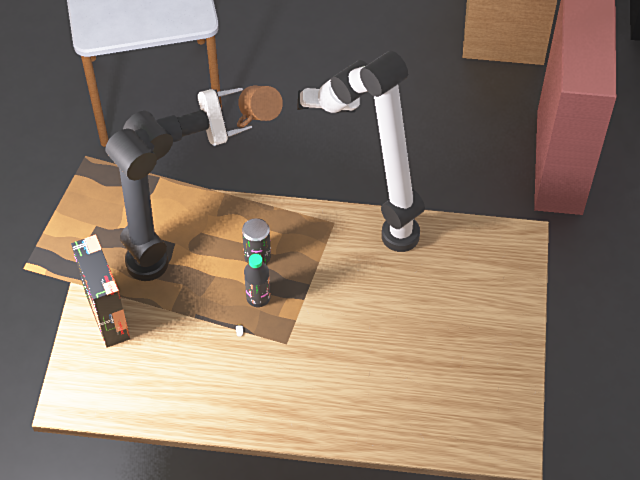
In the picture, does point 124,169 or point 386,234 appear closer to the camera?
point 124,169

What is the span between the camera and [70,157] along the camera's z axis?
166.81 inches

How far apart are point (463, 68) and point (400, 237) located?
141.4cm

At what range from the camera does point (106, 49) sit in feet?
12.77

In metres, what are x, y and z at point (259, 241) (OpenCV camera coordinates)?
(-0.144, 0.004, 3.099)

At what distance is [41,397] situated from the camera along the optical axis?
2993 millimetres

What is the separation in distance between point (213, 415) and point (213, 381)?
8.7 cm

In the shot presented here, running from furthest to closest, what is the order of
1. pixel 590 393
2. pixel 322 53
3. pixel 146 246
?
1. pixel 322 53
2. pixel 590 393
3. pixel 146 246

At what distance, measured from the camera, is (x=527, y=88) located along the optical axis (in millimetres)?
4401

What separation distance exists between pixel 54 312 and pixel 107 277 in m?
1.05

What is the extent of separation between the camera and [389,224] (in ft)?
10.36

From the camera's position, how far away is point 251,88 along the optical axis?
3019 mm

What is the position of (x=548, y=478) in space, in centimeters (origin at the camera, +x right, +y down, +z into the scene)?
(63.1, 65.9, 359.9)

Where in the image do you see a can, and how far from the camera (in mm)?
[256, 239], 3094 mm

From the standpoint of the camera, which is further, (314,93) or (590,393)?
(590,393)

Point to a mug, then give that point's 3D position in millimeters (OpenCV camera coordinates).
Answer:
(259,104), at (-139, -311, 2987)

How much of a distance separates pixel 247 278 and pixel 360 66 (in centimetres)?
55.6

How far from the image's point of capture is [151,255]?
3.10 m

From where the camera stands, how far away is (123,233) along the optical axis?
3.11 metres
